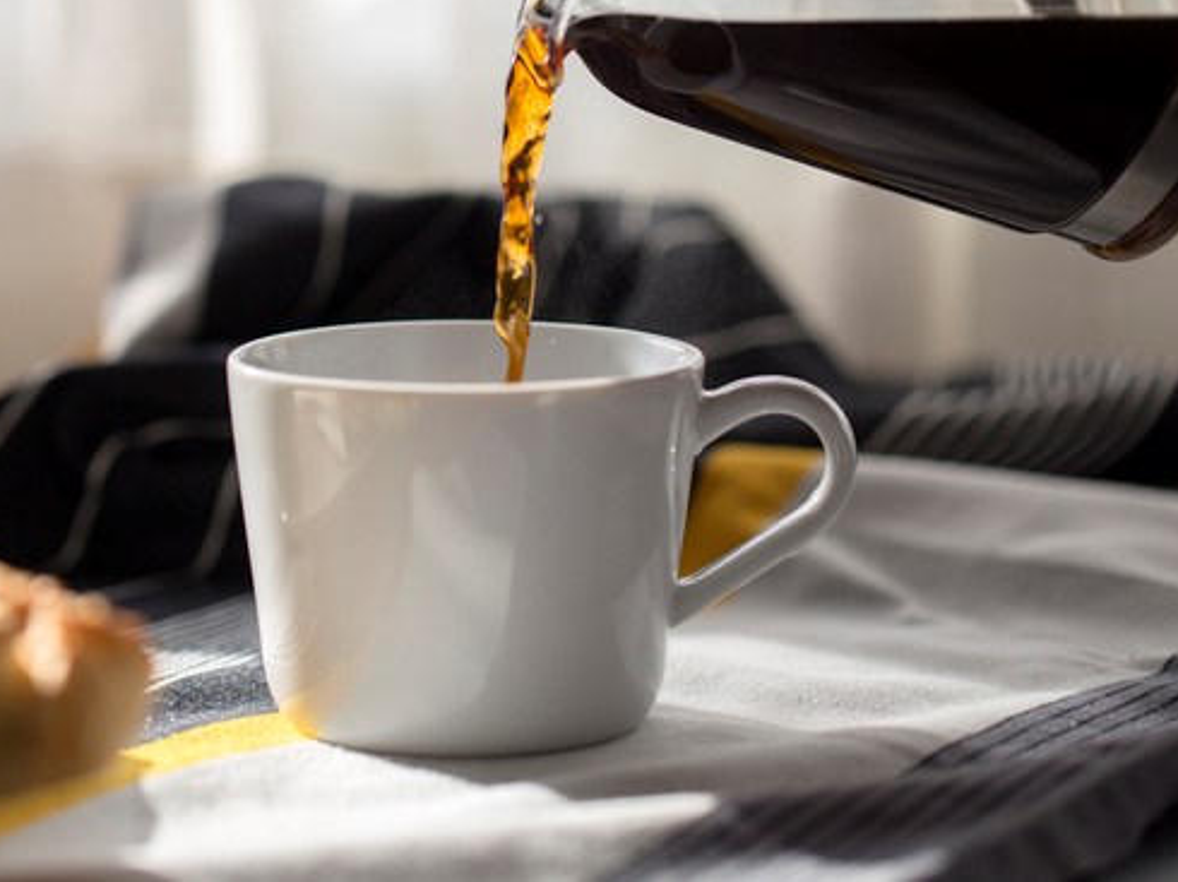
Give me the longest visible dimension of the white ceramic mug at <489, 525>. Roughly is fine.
11 centimeters
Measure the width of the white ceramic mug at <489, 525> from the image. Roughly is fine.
8 centimeters
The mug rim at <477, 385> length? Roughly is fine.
9 centimeters
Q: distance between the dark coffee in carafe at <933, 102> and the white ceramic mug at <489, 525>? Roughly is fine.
11 centimeters
